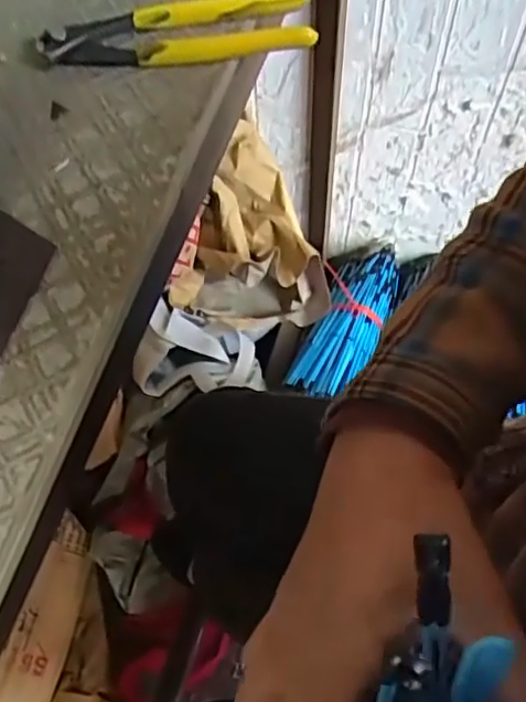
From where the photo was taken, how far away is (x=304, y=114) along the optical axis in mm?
945

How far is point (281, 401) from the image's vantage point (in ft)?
1.701

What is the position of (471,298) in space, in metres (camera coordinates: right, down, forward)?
(0.086, -0.021, 0.276)

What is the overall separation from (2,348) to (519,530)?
0.305m

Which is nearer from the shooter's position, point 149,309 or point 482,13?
point 482,13

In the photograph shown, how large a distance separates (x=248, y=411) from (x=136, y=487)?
0.508m

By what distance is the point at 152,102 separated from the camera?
0.403 metres

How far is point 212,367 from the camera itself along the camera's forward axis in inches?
37.29

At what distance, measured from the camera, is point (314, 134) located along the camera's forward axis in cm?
97.3

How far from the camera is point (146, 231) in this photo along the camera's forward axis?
0.355m

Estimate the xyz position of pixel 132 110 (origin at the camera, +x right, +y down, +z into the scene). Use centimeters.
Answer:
(-7.6, -13.9, 39.8)

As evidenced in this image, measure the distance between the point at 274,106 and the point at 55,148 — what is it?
603mm

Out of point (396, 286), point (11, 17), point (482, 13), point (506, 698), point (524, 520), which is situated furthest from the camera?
point (396, 286)

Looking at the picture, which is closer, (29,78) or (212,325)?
(29,78)

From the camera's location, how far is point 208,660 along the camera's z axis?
3.058 ft

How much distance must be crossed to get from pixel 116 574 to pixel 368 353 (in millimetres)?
489

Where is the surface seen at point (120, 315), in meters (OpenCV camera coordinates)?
(-0.071, -0.017, 0.332)

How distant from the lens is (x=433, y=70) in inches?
32.38

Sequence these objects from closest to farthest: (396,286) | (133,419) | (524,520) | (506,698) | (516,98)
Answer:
(506,698)
(524,520)
(516,98)
(133,419)
(396,286)

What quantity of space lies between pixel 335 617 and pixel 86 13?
1.340 feet

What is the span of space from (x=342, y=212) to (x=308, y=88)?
0.216m

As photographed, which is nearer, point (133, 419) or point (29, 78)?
point (29, 78)

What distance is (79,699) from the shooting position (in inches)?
34.71
